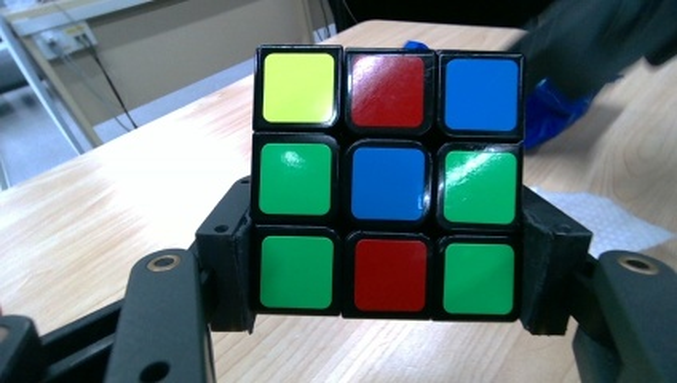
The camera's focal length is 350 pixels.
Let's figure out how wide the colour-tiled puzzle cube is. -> approx. 6.2 cm
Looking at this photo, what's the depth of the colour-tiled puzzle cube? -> approx. 8.0 cm
